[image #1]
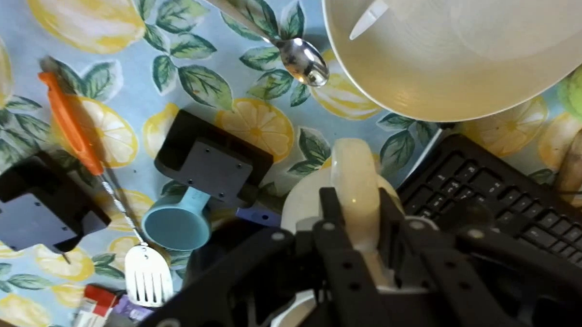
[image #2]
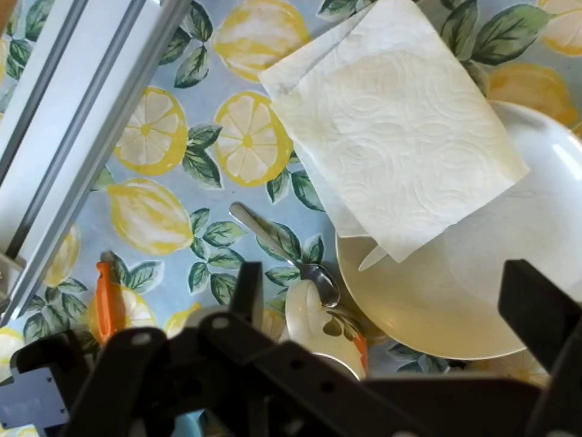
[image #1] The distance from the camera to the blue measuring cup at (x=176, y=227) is 37.1 cm.
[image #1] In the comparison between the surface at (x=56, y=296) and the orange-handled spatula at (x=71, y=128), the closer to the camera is the orange-handled spatula at (x=71, y=128).
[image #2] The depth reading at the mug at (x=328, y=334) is 35.3 cm.
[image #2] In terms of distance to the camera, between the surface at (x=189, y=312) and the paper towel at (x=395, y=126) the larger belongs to the surface at (x=189, y=312).
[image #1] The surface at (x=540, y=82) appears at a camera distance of 27.9 cm.
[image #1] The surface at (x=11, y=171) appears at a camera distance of 34.2 cm.
